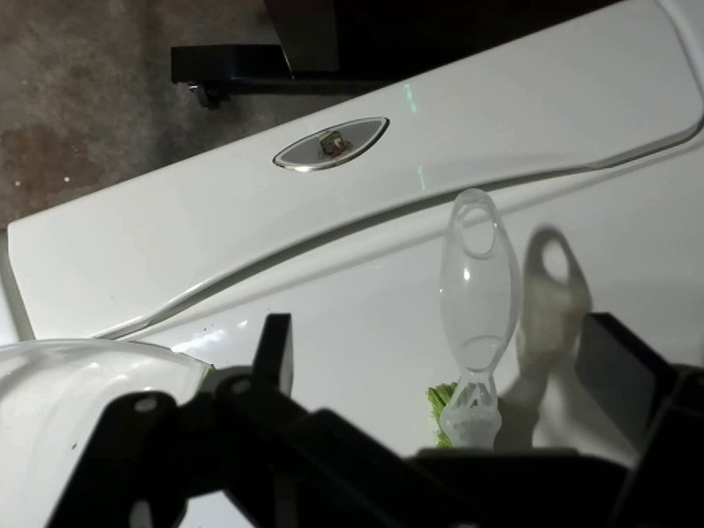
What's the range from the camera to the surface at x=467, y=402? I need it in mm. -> About 324 mm from the camera.
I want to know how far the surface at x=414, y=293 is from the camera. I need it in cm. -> Approximately 39.0 cm.
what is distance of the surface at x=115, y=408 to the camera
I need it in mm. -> I'd say 105 mm.
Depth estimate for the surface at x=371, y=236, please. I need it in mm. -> 401 mm, roughly.
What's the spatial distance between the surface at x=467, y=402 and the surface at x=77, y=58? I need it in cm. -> approx 136.6 cm
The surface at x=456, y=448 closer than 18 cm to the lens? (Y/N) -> N
